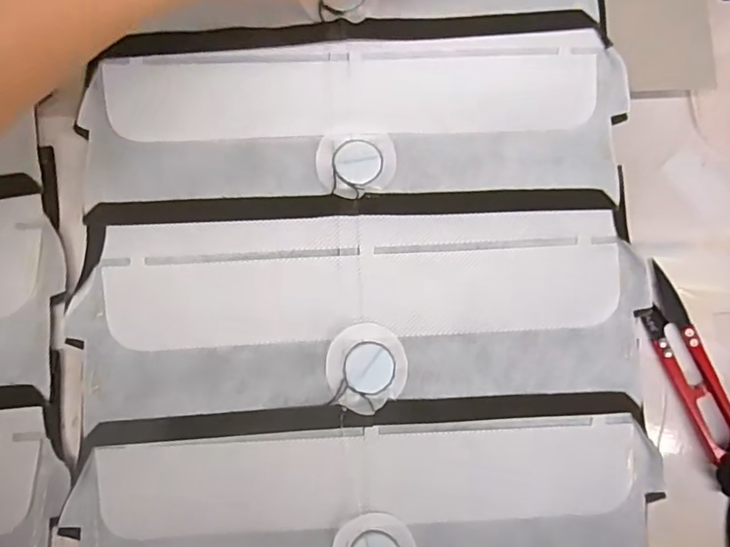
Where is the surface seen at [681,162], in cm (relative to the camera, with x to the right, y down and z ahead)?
(16.2, -5.7, 27.7)

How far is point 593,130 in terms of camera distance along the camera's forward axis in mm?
247

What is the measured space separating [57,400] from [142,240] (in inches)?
2.92

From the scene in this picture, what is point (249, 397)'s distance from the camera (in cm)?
22.8

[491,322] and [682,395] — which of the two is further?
[682,395]

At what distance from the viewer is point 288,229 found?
0.238 metres

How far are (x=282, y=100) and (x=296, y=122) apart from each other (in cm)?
1.3

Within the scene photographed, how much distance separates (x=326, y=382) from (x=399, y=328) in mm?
38

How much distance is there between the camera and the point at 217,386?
22.8 cm

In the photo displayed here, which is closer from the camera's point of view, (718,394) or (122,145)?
(122,145)

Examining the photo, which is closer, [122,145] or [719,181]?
[122,145]

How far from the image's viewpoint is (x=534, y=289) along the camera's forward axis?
23.9 cm

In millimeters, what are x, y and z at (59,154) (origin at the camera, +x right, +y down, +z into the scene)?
(-133, -52, 235)

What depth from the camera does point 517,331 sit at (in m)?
0.236

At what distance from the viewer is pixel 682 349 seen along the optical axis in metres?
0.266

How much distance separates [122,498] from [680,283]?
0.274 m

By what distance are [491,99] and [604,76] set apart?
0.054 metres

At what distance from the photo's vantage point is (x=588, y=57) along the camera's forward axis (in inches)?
9.87

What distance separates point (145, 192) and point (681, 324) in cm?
26.1

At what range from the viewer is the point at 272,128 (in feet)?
0.800

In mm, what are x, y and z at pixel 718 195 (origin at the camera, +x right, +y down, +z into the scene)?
(182, -40, 278)
